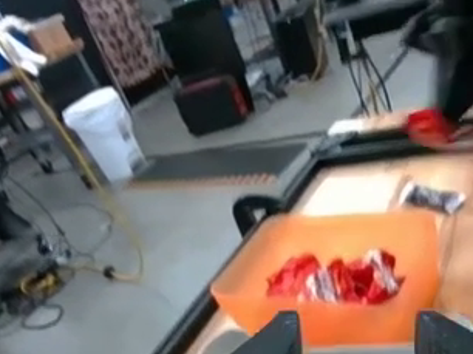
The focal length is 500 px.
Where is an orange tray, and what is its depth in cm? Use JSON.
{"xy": [328, 237], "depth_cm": 50.9}
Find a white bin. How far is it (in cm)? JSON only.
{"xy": [98, 116], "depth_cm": 376.7}
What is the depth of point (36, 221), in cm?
360.1
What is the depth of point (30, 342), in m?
2.43
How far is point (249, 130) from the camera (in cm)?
412.8
